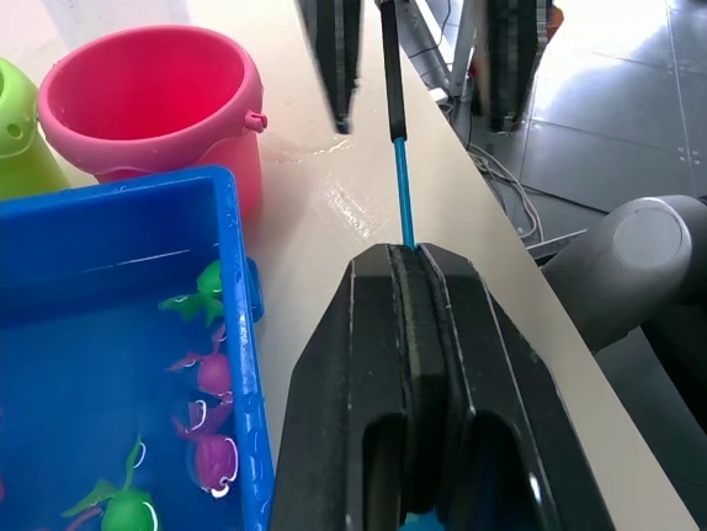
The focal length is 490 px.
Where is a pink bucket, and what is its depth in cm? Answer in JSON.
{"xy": [141, 96], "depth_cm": 32.4}
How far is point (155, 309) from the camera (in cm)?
26.9
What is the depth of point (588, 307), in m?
0.455
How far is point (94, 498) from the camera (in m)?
0.208
